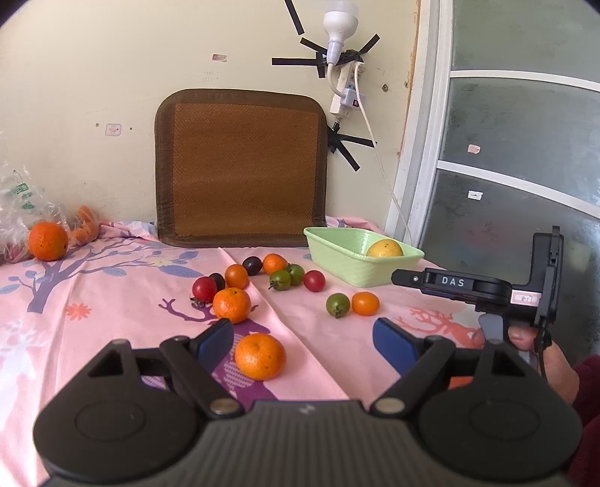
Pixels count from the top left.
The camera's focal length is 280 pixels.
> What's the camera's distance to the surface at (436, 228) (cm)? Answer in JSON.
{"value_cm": 70.3}
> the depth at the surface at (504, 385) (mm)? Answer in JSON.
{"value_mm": 57}
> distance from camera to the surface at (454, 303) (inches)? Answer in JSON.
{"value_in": 16.2}
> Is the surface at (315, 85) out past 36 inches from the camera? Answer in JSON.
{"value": false}
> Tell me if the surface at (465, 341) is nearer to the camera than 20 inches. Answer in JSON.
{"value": true}
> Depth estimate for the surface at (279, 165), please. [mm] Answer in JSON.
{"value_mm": 593}
